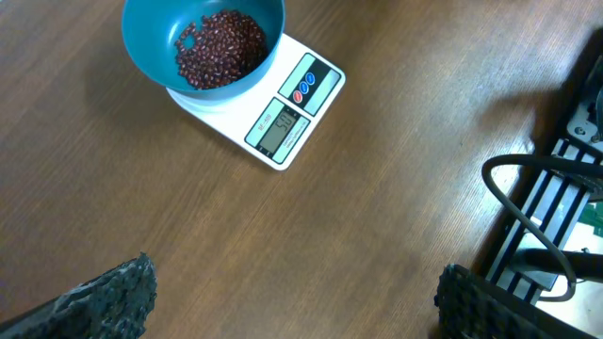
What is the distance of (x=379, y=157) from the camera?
1.278ft

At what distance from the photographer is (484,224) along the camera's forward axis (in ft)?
1.23

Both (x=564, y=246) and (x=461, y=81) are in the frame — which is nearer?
(x=564, y=246)

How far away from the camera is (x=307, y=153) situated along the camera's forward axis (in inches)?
15.40

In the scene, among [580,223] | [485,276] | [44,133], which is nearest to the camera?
[485,276]

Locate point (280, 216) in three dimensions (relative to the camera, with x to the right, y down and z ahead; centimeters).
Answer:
(-2.7, 5.6, 37.7)

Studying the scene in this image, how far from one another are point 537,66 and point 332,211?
1.131 feet

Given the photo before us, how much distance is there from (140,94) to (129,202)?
0.476ft

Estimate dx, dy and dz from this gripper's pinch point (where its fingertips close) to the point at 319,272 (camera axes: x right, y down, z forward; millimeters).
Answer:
(22, 88, 269)

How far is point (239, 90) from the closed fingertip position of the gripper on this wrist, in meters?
0.27

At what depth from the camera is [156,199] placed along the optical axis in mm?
382

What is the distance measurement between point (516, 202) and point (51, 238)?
0.58m

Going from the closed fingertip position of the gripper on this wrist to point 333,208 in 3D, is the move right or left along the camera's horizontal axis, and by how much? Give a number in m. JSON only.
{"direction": "right", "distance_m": 0.039}

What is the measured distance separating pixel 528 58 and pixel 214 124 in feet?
1.41

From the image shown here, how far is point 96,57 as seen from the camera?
1.377ft

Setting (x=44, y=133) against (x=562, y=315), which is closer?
(x=562, y=315)

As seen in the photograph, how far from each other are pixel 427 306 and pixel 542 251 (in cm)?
13.8

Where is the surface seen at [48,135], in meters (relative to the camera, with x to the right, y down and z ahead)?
(-0.334, -0.046, 0.399)

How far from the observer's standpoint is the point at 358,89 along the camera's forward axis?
0.41 metres

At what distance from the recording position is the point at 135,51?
1.020ft

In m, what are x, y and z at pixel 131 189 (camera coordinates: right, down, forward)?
(-0.215, 0.025, 0.384)

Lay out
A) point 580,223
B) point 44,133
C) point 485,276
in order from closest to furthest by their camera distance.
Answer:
point 485,276 < point 580,223 < point 44,133

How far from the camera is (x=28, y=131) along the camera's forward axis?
1.314ft

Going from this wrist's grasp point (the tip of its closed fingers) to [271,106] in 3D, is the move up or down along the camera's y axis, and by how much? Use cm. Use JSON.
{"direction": "up", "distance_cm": 11.2}

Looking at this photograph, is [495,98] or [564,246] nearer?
[564,246]

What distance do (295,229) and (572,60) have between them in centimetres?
44.0

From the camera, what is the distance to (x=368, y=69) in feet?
1.35
